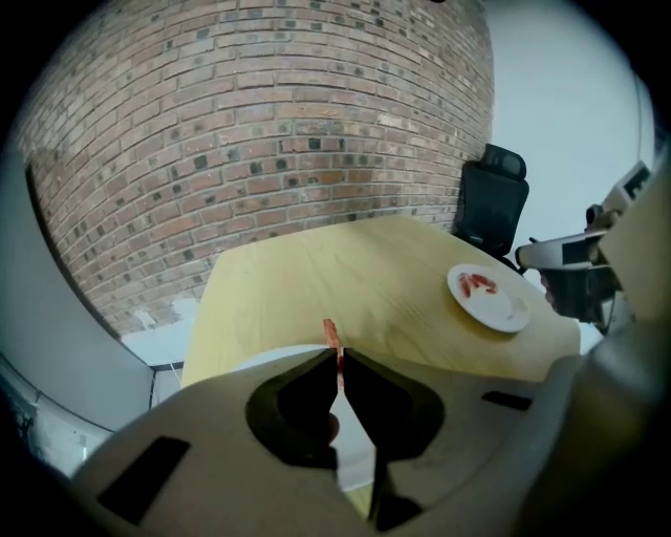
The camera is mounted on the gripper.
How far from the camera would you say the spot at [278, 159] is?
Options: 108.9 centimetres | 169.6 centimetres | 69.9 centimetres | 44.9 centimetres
44.9 centimetres
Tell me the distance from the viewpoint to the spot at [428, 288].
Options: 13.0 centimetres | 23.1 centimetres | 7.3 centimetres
23.1 centimetres
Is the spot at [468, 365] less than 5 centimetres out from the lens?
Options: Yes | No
No
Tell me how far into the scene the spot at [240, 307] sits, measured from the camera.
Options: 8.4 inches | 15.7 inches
8.4 inches
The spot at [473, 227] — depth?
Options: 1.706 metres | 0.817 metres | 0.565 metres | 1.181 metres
0.817 metres
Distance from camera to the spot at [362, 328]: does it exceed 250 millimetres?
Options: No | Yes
No
